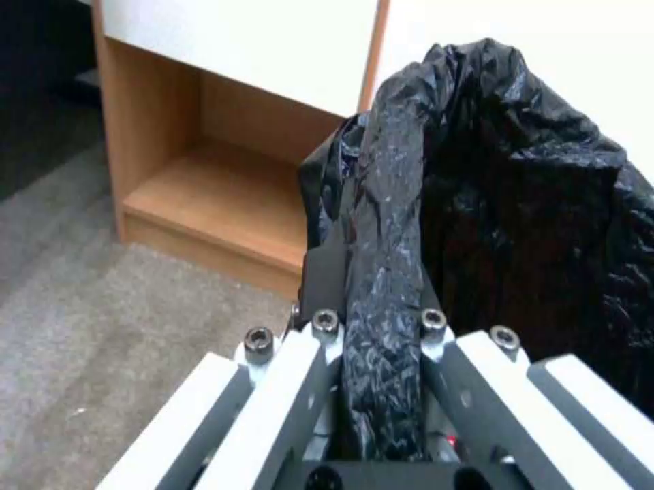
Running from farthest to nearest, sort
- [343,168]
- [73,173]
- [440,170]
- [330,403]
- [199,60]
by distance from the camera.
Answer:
[73,173]
[199,60]
[440,170]
[343,168]
[330,403]

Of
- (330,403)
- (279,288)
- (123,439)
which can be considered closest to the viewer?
(330,403)

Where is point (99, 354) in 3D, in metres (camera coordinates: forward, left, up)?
(0.460, 0.315, -0.116)

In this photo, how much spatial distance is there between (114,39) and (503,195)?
21.43 inches

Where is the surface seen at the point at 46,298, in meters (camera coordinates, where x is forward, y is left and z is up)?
(0.500, 0.422, -0.062)

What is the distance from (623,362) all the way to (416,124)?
0.599ft

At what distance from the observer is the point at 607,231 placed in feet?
0.620

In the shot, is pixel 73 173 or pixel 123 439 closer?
pixel 123 439

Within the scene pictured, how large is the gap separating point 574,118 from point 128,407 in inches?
19.81

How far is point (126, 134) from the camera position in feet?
1.814

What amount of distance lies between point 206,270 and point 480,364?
1.961 feet

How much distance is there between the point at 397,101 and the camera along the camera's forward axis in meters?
0.135

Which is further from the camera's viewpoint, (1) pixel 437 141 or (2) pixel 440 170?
(2) pixel 440 170

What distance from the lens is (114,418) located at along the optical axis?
16.23 inches

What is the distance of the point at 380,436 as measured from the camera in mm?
79

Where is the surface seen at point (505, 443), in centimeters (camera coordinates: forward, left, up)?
(6.4, -3.5, -2.9)

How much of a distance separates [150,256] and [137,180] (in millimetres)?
108

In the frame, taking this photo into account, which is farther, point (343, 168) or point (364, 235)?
point (343, 168)

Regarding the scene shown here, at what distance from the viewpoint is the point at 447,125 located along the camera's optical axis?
173 mm

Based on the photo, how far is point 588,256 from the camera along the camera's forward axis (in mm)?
196

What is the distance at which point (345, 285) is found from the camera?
0.103 metres

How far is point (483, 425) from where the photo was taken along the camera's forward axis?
2.82 inches

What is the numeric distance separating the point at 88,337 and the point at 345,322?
51.8cm
